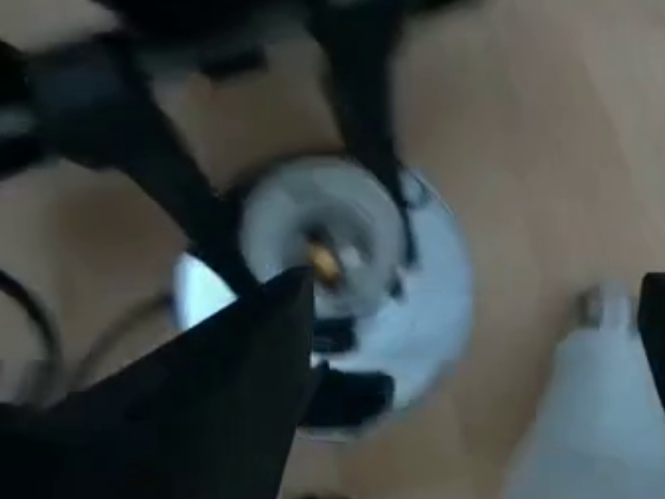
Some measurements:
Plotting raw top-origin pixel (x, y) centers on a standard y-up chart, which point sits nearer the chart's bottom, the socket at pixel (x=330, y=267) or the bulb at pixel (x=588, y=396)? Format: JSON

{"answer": "the socket"}

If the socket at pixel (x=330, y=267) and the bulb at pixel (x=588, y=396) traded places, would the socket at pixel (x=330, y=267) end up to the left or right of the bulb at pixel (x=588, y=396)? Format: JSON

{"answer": "right"}

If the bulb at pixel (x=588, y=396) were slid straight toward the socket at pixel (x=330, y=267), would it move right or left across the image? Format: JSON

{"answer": "left"}

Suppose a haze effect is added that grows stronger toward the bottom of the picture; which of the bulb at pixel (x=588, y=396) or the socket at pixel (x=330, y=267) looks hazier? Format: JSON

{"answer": "the bulb"}

